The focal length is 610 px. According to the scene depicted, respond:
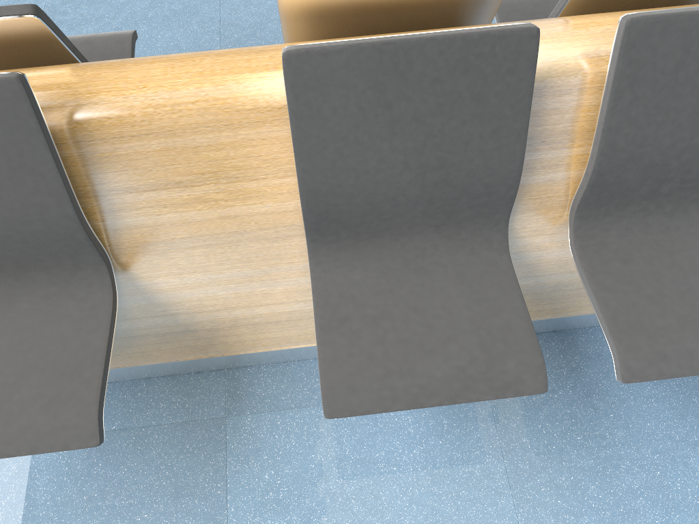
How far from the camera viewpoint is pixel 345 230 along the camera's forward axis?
142cm

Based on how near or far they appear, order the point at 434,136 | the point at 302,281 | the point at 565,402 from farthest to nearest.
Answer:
the point at 565,402, the point at 302,281, the point at 434,136

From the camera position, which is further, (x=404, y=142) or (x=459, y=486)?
(x=459, y=486)

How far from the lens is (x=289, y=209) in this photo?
1420 mm

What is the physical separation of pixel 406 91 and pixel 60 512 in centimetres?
137

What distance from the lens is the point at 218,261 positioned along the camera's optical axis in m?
1.50

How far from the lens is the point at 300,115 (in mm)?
1195

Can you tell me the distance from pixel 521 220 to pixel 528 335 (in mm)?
312

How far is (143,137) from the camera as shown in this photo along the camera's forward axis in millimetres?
1263

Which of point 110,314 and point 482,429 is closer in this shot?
point 110,314

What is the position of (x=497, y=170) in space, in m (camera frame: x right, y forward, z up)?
(0.32, 1.32, 0.20)

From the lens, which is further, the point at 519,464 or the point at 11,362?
the point at 519,464

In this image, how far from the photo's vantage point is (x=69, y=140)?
125 cm

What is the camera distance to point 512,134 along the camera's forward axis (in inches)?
49.9

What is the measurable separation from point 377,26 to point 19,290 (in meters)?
1.04

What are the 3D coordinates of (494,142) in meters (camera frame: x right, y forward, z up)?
(0.31, 1.28, 0.25)

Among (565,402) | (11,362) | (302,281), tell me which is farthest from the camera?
(565,402)

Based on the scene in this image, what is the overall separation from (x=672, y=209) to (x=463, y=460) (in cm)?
83

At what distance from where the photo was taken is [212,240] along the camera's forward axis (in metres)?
1.45

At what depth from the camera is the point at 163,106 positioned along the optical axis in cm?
124

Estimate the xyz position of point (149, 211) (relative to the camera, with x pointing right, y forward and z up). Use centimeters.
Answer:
(-46, 138, 11)

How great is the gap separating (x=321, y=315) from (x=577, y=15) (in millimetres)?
936

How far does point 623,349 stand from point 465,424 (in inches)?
19.9
